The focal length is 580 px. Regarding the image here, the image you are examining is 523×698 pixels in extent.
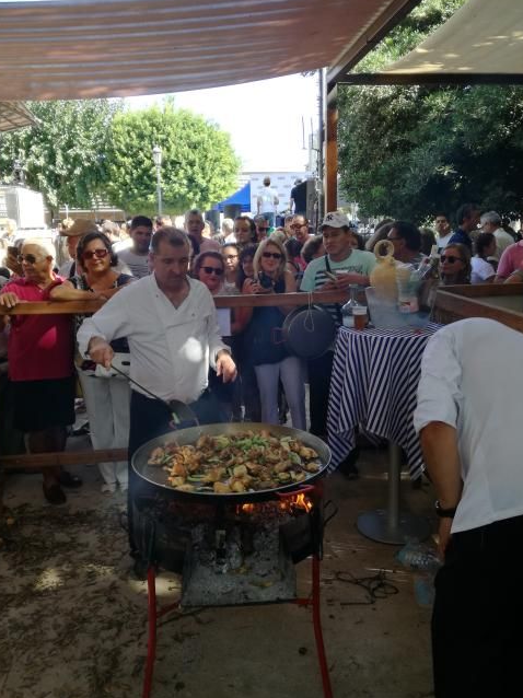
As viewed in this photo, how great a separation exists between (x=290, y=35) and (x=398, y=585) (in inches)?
183

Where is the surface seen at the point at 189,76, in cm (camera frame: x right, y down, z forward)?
(-79, -299, 641)

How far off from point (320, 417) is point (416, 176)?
29.2 ft

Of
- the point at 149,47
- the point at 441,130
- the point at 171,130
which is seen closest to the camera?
the point at 149,47

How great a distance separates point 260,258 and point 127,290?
1.64 m

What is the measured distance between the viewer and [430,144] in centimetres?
1192

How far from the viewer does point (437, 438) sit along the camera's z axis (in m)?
1.77

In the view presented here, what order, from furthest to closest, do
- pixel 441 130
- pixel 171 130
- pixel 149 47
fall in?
1. pixel 171 130
2. pixel 441 130
3. pixel 149 47

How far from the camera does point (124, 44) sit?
5205mm

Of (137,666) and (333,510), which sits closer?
(137,666)

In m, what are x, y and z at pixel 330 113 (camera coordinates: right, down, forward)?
(0.79, -2.68, 6.64)

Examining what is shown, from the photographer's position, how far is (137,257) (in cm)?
656

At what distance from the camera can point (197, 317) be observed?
134 inches

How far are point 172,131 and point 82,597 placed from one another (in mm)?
37054

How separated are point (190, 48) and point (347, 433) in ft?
13.0

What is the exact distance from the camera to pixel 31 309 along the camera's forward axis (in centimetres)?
397

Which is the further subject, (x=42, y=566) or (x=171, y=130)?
(x=171, y=130)

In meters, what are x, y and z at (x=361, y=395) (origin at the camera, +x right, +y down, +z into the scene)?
(0.61, 0.28, 3.52)

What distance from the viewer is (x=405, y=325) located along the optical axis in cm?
365

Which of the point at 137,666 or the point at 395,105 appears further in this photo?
the point at 395,105

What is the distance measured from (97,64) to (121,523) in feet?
14.6

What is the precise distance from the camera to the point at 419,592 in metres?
3.13

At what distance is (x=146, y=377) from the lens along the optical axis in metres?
3.35
